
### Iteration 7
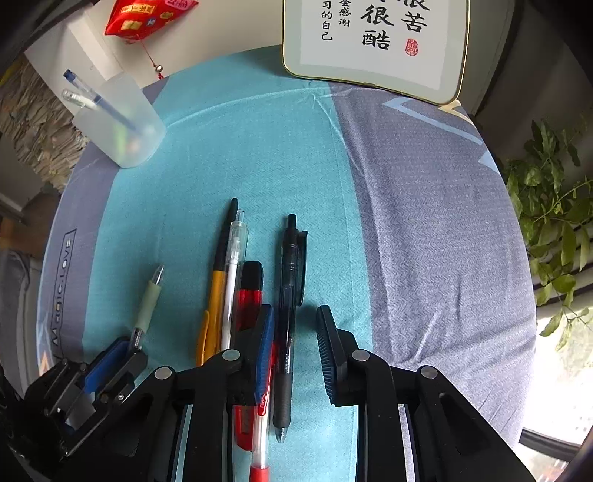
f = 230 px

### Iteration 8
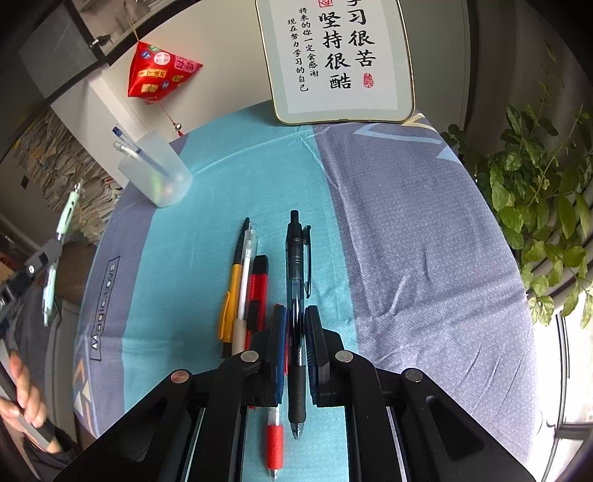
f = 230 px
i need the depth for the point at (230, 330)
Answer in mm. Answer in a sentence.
It's 166 mm away.
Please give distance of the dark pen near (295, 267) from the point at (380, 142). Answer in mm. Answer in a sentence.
They're about 194 mm apart.
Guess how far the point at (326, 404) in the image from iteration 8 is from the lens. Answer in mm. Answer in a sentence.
The depth is 68 mm.
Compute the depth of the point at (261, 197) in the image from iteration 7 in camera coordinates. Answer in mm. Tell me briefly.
Depth: 158 mm.
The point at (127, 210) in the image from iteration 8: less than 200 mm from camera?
no
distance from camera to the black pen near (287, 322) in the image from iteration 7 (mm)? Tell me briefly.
Approximately 124 mm.
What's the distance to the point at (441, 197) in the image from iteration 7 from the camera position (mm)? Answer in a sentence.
The depth is 140 mm.
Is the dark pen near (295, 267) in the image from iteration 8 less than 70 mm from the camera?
no
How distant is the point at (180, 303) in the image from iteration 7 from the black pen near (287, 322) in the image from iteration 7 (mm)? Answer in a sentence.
It comes to 77 mm.
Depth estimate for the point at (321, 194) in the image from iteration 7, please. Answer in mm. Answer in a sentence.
It's about 153 mm away.
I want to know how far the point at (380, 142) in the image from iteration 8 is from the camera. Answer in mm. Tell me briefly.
Close to 229 mm.
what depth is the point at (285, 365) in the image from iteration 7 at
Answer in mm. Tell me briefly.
Estimated at 115 mm.
